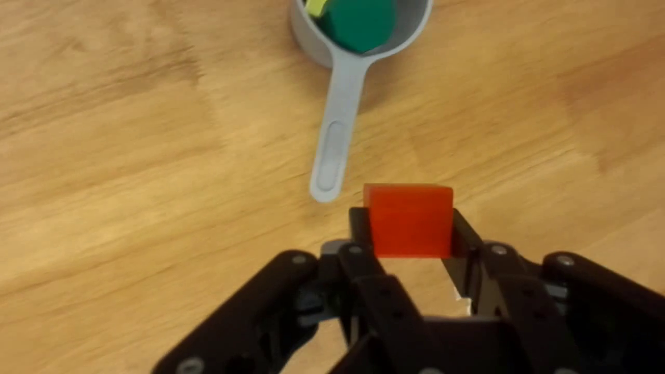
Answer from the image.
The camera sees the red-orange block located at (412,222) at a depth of 15.7 cm.
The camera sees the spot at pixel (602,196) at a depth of 34.5 cm.
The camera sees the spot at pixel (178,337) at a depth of 26.0 cm.
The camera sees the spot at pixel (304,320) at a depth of 11.8 cm.
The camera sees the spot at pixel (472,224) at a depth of 31.4 cm.
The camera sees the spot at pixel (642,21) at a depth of 34.6 cm.
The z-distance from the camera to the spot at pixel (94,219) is 24.4 cm.
